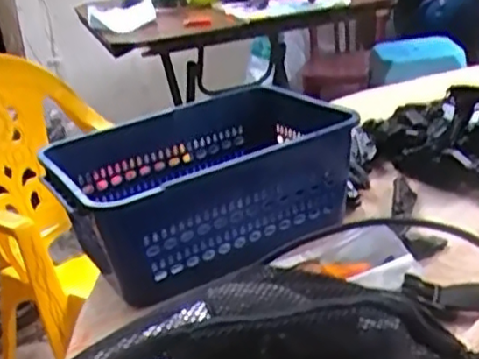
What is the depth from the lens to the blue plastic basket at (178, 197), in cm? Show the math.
Opposite edges: (61, 203), (357, 116)
Real size parallel to the image plane ~ 29.4 cm
Size in the image = sqrt((357 - 61)**2 + (203 - 116)**2) = 309 px
Focal length ~ 670 px
Depth = focal length * real size / size in the image = 670 * 29.4 / 309 = 63.7 cm
